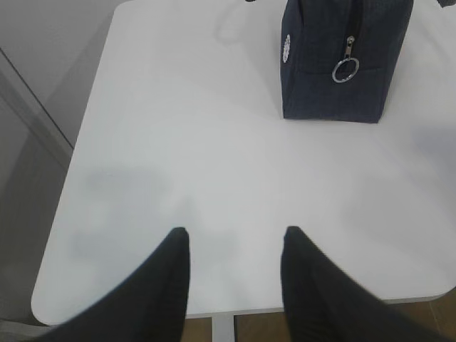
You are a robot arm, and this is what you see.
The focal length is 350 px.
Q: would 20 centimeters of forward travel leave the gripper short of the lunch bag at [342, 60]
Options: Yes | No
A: Yes
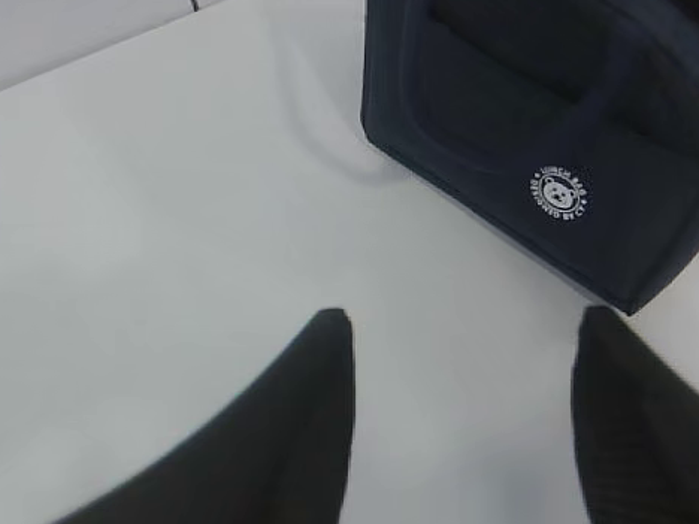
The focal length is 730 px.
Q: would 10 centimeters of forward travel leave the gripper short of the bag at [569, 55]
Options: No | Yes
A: Yes
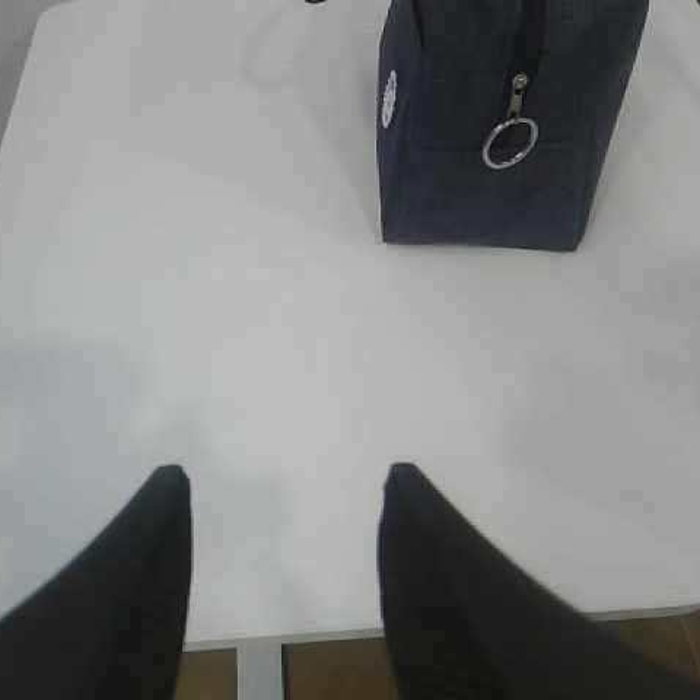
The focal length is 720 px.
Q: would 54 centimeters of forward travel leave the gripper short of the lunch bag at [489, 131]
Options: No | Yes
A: No
